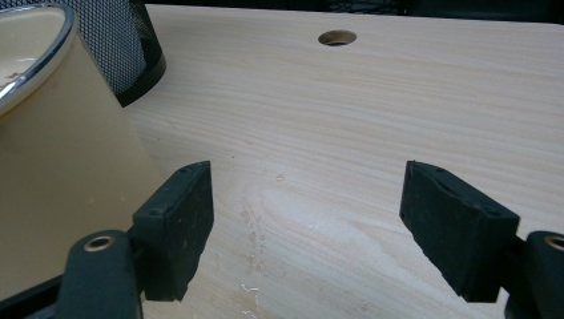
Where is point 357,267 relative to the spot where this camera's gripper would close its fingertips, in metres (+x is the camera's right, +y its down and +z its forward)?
(0.035, 0.056, 0.054)

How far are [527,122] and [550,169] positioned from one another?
0.05 meters

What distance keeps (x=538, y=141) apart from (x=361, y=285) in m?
0.18

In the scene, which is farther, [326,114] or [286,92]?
[286,92]

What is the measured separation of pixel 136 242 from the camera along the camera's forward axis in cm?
6.5

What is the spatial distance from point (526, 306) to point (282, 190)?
0.527 ft

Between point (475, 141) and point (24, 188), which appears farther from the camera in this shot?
point (475, 141)

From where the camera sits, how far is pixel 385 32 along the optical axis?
373 millimetres

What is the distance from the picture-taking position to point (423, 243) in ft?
0.28

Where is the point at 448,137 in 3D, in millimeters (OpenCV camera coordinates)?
(133, -17, 229)

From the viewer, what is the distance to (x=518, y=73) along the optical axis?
0.28 metres

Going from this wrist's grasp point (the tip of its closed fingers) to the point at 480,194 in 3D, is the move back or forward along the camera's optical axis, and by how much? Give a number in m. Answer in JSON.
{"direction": "back", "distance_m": 0.040}

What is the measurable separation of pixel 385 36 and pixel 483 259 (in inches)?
14.11

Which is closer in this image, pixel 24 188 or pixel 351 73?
pixel 24 188

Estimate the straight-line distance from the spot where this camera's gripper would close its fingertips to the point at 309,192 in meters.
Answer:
0.10

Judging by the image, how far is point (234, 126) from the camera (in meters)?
0.27

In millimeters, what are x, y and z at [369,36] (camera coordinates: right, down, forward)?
(113, -158, 371)

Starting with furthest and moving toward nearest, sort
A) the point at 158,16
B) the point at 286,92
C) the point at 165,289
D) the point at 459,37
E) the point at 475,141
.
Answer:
the point at 158,16 > the point at 459,37 > the point at 286,92 > the point at 475,141 > the point at 165,289

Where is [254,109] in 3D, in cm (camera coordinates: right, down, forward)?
(-2.7, -4.9, 28.9)

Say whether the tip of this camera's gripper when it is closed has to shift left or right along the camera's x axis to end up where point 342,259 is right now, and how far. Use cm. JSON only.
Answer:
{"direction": "right", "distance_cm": 2.7}

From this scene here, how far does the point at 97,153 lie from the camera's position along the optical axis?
0.12m

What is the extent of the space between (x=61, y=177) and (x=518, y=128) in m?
0.30

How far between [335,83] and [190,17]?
13.62 inches

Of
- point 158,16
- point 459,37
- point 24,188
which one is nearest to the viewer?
point 24,188

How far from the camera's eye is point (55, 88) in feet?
0.33

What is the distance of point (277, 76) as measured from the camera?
0.33m

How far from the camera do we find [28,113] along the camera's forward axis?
3.54 inches
